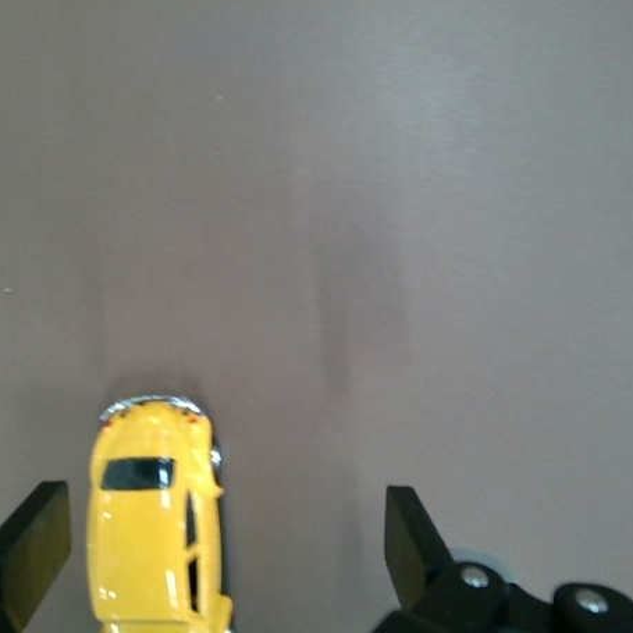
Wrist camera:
claw alignment to the yellow beetle car located at (157, 523) ... 25 millimeters to the left and 13 millimeters down
TCP to the yellow beetle car located at (157, 523) along tool axis ... 9 millimeters
